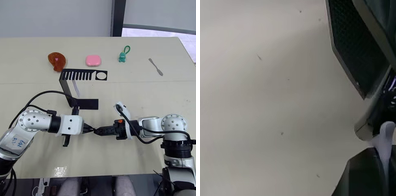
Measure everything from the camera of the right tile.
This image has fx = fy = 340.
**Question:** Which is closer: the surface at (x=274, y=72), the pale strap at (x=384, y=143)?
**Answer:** the pale strap at (x=384, y=143)

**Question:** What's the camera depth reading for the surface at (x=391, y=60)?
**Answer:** 78 millimetres

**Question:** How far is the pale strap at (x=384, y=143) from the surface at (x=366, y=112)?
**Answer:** 14 millimetres

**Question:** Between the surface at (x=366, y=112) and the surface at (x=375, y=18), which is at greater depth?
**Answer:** the surface at (x=366, y=112)

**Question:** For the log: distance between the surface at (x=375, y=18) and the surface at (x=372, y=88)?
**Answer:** 37 millimetres

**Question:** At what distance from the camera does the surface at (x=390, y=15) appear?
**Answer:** 74 millimetres

